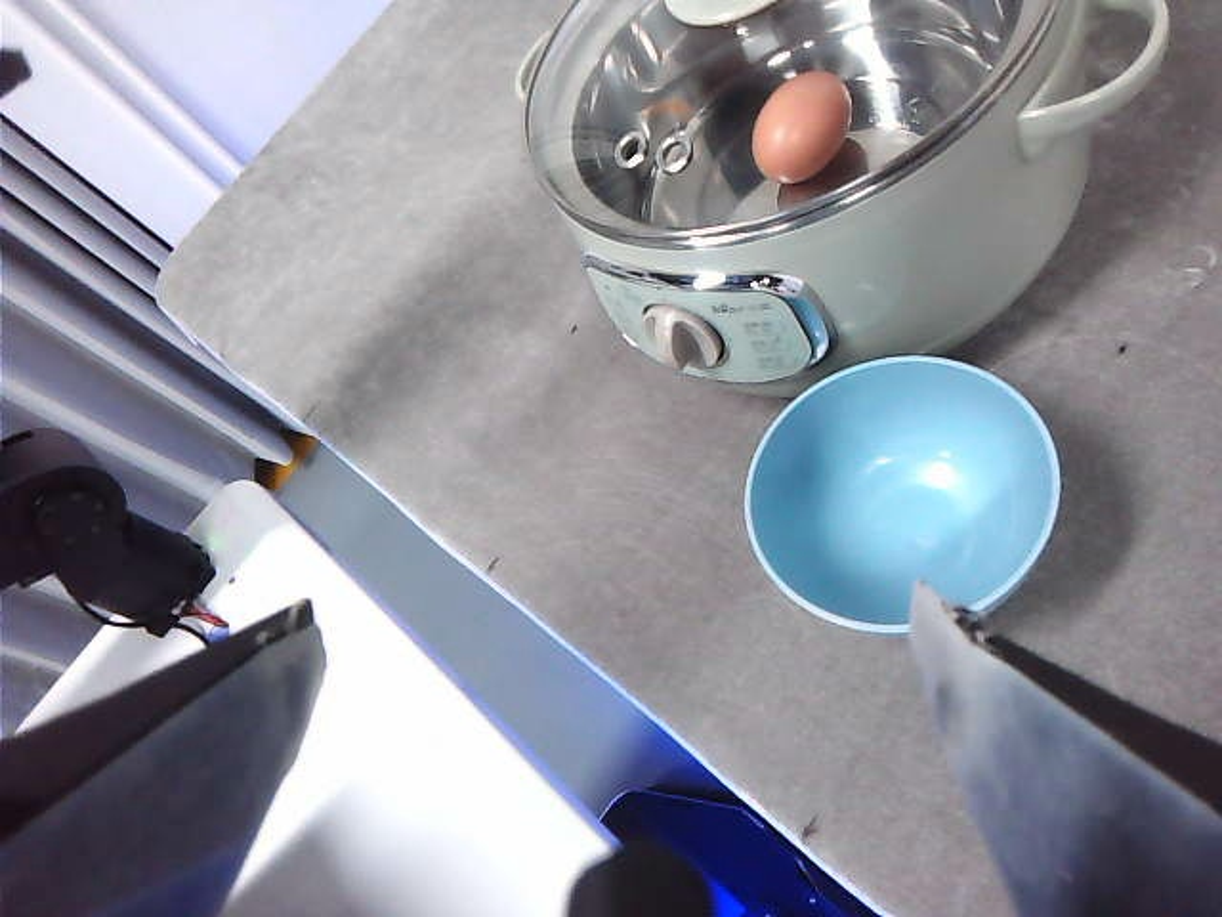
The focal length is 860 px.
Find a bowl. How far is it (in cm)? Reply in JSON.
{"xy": [909, 469], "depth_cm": 38.7}
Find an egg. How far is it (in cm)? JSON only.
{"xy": [799, 128], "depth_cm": 41.2}
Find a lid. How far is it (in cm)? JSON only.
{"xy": [646, 100], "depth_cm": 44.8}
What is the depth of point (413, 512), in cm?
52.3
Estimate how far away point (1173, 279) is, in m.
0.386
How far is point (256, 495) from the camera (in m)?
0.602
